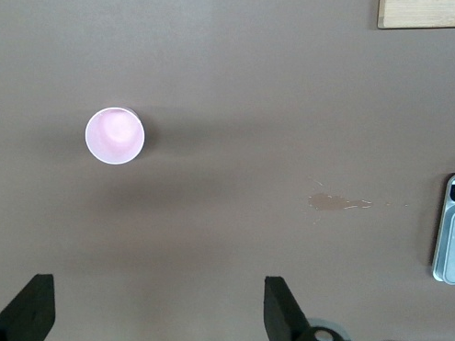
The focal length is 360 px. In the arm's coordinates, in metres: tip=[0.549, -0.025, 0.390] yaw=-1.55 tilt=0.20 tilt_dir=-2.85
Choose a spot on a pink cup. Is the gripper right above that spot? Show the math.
Pink cup: at (114, 131)
Where the gripper would land: (162, 118)
Offset right in the image ~ -0.073 m
Offset up in the image ~ -0.015 m
Image right, in the arm's axes = (cos(yaw), sin(yaw)) = (cos(-1.55), sin(-1.55)) = (0.021, -1.000)
Image up, in the arm's axes = (-sin(yaw), cos(yaw)) = (1.000, 0.021)
Move = offset right * image right + offset up * image up = -0.073 * (0.021, -1.000) + (-0.015) * (1.000, 0.021) = (-0.017, 0.073) m
Target = tip + move = (0.549, -0.025) + (-0.017, 0.073) = (0.532, 0.048) m
Length of the move = sqrt((-0.017)**2 + 0.073**2) = 0.075 m
Lined up (within 0.02 m)? 0.075 >= 0.02, so no
